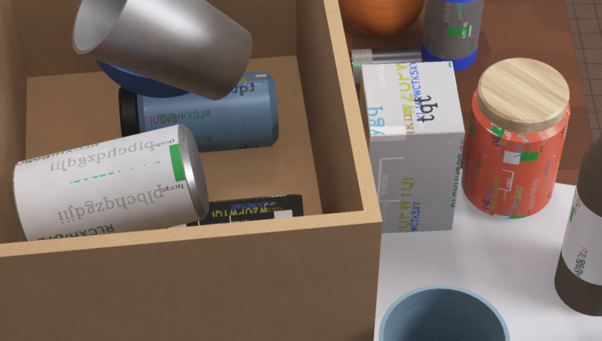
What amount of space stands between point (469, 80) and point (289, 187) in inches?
8.05

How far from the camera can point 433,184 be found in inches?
41.84

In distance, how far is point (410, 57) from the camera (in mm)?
1196

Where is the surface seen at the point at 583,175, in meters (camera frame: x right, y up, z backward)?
(0.199, -0.004, -0.967)

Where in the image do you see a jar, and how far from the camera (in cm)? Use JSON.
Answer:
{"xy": [209, 118], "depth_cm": 111.4}

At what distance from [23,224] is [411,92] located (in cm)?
31.7

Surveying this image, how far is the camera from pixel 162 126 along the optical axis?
3.648ft

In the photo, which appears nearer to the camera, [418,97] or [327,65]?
[327,65]

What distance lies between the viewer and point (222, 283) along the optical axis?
33.87 inches

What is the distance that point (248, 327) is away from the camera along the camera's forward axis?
90.0cm

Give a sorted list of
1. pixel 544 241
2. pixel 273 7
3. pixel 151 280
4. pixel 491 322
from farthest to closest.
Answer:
pixel 273 7, pixel 544 241, pixel 491 322, pixel 151 280

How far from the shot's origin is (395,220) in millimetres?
1094

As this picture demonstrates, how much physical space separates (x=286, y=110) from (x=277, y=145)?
1.66 inches

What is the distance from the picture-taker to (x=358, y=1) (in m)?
1.214

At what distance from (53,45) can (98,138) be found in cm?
9.4

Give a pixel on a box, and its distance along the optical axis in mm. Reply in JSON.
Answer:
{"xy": [413, 142], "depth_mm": 1025}

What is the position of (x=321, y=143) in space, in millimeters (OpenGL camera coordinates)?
(16, 21, -1068)

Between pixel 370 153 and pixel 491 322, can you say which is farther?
pixel 370 153

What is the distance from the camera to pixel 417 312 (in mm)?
947
